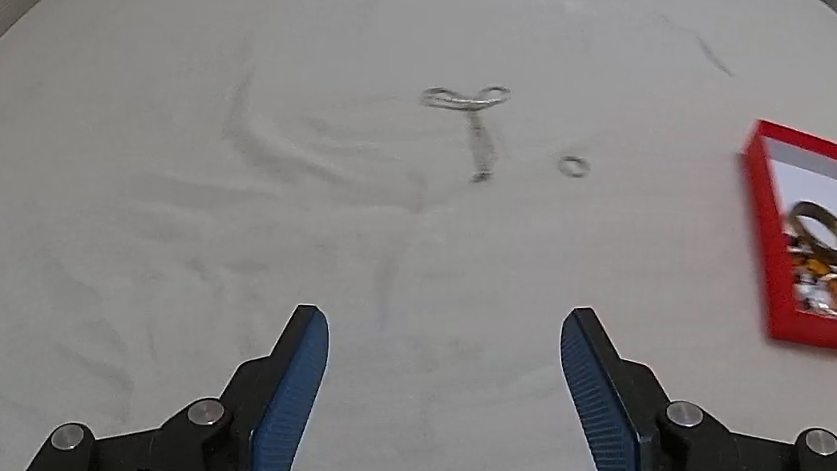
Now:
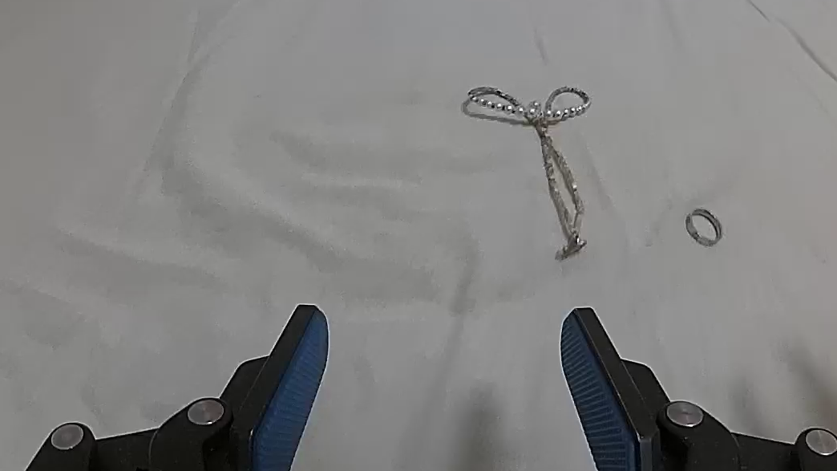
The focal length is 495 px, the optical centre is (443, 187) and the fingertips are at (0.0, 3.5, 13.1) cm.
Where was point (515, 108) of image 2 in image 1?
[456, 100]
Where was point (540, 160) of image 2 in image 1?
[467, 130]
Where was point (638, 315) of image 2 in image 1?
[514, 223]
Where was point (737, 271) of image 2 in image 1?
[595, 196]
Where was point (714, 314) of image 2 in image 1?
[572, 217]
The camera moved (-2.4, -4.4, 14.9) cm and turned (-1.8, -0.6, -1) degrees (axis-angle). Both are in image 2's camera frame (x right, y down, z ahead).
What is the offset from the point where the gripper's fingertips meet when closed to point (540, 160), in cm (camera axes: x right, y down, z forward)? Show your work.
Match in image 1: (467, 130)
Lens distortion: small
Corrected for the turn = (467, 130) rotated by (1.8, 0.6, 1) degrees = (473, 115)
Shift in x = 473 − 540 = -67 px
Pixels from centre = 473 − 443 = 30 px
Depth = (focal length × move right − pixels from centre × move ahead) / shift = (495 × (-2.4) − 30 × 14.9) / (-67) = (-1188 − 447) / (-67) = -1635 / (-67) = 24.4 cm
Right of the camera = (x − centre x) × depth / focal length = (540 − 443) × 24.4 / 495 = 4.8 cm
Down from the camera = (y − centre y) × depth / focal length = (160 − 187) × 24.4 / 495 = -1.3 cm
Offset = (right, down, depth) − fingertips = (4.8, -1.3, 24.4) − (0.0, 3.5, 13.1) = (4.8, -4.8, 11.3) cm
Would closing now pinch that exact spot? no
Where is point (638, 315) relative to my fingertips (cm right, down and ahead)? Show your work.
Match in image 1: (514, 223)
Lens distortion: too large to triangulate
Depth ≈ 18.7 cm
Right of the camera ≈ 8.0 cm
Down from the camera ≈ 5.3 cm
Offset = (right, down, depth) − fingertips = (8.0, 5.3, 18.7) − (0.0, 3.5, 13.1) = (8.0, 1.8, 5.6) cm
Would closing now pinch that exact spot? no
